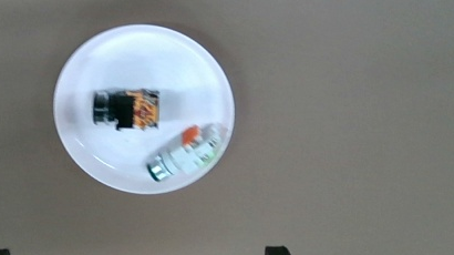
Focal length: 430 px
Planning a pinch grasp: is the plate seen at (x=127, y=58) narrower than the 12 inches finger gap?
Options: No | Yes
Yes
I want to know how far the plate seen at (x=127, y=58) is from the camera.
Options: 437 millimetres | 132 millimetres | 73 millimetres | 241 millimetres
437 millimetres
